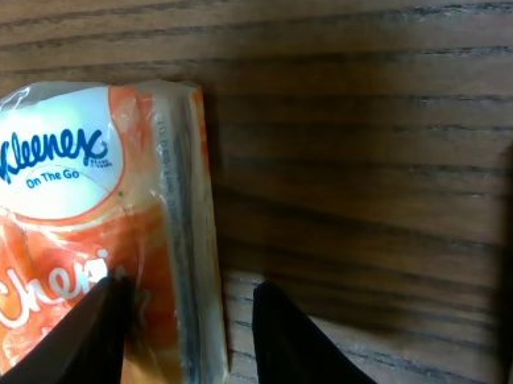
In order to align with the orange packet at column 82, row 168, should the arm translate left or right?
Left.
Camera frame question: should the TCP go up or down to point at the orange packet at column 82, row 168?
Up.
